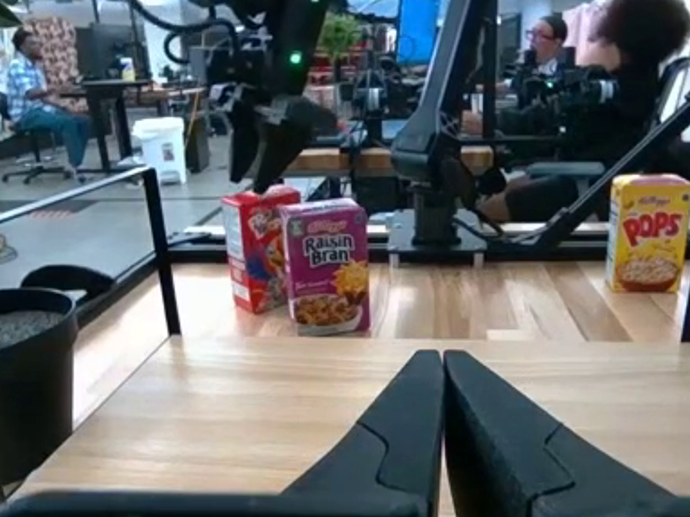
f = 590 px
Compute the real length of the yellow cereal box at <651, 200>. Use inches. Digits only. 4.9
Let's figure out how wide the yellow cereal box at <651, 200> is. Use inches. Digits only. 3.1
